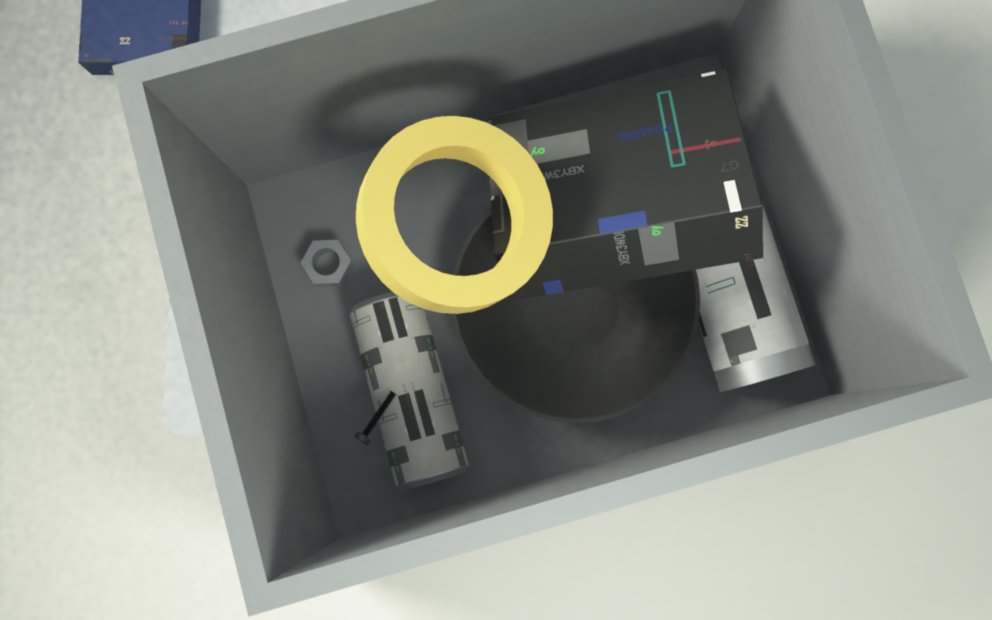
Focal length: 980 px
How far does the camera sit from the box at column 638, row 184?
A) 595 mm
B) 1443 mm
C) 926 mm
A
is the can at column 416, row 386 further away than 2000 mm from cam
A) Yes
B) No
B
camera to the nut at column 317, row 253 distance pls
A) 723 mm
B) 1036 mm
A
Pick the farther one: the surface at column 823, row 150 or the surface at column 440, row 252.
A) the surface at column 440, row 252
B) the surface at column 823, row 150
A
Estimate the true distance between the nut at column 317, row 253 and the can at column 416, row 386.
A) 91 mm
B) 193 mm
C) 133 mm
C
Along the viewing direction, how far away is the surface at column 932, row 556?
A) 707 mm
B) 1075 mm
A
